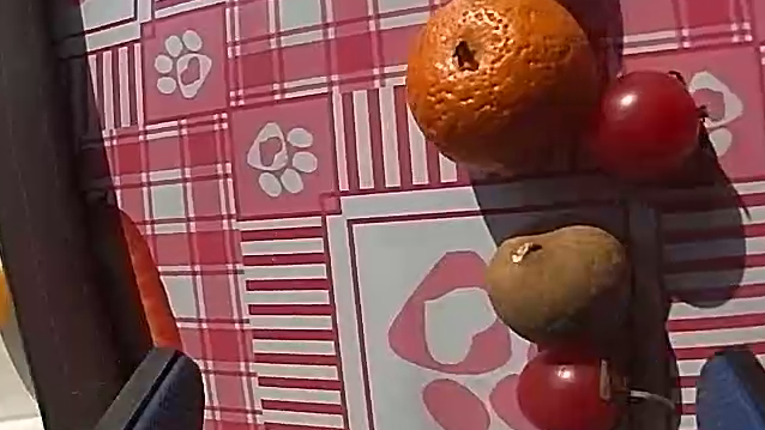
Operator: Of the red cherry tomato at 648,127 or the orange fruit at 501,73, which would a left-moving sweep hit last?
Robot: the orange fruit
Operator: Suppose the red cherry tomato at 648,127 stays put and the orange fruit at 501,73 is blown away from it. Would the orange fruit at 501,73 drift to the right in the photo?
Robot: no
